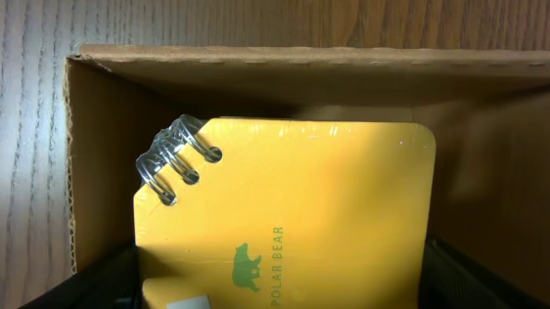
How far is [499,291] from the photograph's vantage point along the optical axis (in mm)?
61

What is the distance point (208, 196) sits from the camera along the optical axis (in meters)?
0.08

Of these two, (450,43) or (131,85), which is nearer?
(131,85)

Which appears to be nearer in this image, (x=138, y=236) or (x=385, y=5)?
(x=138, y=236)

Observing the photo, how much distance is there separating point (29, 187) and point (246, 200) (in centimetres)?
15.4

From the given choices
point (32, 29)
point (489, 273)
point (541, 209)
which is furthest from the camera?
point (32, 29)

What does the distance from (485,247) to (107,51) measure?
145 millimetres

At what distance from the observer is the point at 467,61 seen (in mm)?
77

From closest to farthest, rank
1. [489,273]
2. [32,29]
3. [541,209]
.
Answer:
[489,273]
[541,209]
[32,29]

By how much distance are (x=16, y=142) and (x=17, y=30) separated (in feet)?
0.19

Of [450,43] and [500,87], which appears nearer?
[500,87]

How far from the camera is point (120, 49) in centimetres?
7.2

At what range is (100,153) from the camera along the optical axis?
0.09 meters

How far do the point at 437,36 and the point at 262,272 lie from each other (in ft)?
0.55

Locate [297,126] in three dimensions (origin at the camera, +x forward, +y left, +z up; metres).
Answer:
(0.081, -0.006, 0.007)

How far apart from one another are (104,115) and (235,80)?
0.127 feet

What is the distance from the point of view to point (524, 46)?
0.596 ft

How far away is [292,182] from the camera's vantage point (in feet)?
0.27

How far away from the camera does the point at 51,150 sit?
17.1cm

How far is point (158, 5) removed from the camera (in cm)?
16.8

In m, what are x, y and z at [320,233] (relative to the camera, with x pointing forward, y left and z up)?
(0.084, -0.012, -0.021)

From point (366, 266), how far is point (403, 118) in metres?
0.12

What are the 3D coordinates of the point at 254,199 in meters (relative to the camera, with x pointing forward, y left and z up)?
(0.082, 0.005, -0.012)
